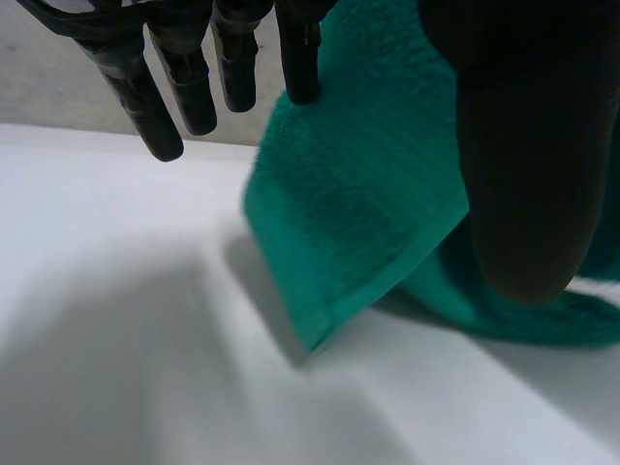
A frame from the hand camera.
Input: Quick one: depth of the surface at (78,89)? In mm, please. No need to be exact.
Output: 551 millimetres
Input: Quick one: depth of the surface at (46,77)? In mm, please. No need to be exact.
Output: 529 millimetres
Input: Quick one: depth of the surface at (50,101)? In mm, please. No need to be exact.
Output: 542 millimetres
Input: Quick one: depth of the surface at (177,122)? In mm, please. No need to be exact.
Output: 622 millimetres
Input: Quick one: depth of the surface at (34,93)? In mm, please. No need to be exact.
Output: 531 millimetres
